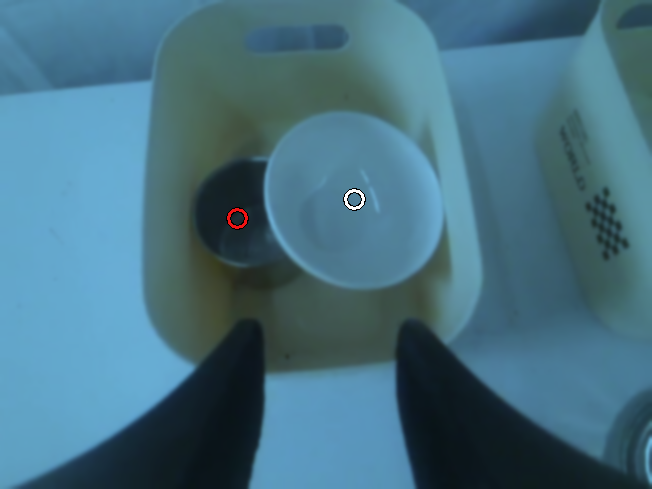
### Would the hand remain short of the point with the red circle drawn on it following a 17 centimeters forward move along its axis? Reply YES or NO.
YES

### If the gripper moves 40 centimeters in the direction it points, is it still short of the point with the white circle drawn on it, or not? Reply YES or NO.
NO

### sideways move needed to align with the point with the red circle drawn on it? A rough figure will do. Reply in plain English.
7 centimeters to the left.

